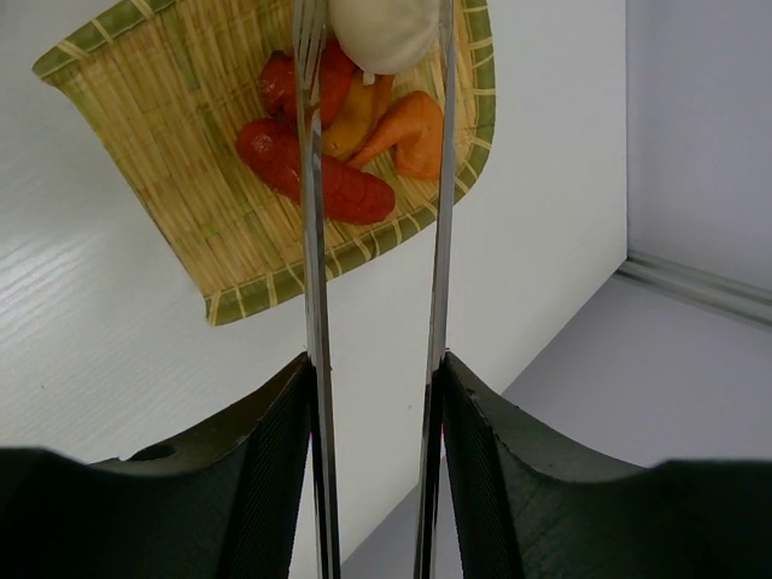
- Please say distance from gripper finger tip until the yellow woven tray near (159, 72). Use cm.
= 13.8
